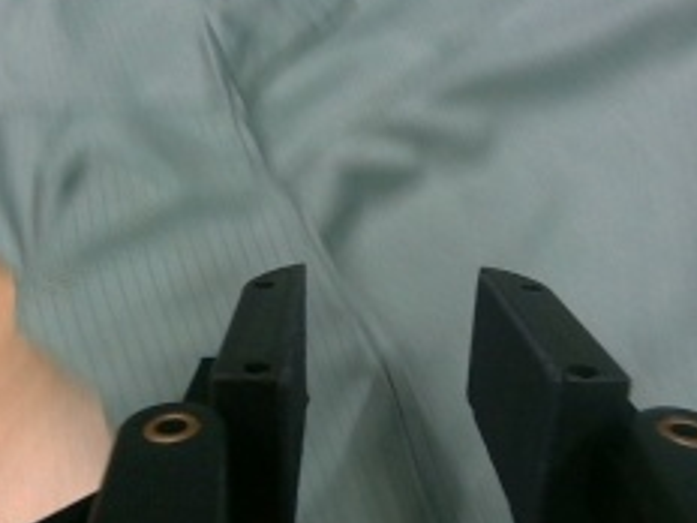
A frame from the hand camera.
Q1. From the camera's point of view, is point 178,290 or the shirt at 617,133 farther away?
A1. the shirt at 617,133

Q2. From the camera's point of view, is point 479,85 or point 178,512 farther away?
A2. point 479,85

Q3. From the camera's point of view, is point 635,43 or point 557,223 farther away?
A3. point 635,43

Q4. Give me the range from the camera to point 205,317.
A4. 13.0 cm

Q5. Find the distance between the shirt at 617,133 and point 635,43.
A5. 3.1 cm

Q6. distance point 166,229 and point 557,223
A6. 8.9 cm

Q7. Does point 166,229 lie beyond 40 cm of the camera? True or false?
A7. false

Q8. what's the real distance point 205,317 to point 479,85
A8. 9.4 cm

